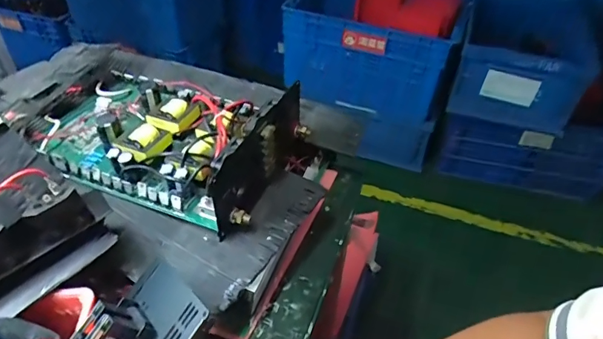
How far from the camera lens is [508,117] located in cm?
138.9

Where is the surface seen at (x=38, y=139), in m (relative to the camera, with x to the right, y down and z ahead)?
(-0.302, -0.034, 0.510)

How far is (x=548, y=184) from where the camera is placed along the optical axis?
5.210 ft

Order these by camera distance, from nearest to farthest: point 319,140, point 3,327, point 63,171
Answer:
point 3,327
point 63,171
point 319,140

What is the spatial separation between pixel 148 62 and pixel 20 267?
384mm

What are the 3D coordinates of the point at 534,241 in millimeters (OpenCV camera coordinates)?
(762, 237, 1451)

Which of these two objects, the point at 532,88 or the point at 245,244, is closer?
the point at 245,244

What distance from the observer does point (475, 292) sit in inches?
53.45

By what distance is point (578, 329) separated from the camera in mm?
320

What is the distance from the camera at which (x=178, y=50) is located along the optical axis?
6.748 feet

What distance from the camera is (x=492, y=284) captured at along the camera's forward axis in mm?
1357

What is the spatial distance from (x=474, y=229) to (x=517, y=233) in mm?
137

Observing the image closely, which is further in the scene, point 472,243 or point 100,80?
point 472,243

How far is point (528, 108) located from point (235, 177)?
3.805 ft

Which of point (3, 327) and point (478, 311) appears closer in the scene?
point (3, 327)

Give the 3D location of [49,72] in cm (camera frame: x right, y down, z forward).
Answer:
(-34.0, -13.0, 59.7)

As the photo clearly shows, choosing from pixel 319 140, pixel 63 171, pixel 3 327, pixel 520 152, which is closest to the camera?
pixel 3 327

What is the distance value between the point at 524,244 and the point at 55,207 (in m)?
1.462

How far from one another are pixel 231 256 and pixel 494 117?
3.993 ft

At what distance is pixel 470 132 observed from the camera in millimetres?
1492

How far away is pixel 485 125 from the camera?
1.438 metres

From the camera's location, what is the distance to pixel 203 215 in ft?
1.407

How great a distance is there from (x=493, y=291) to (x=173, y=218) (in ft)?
3.937
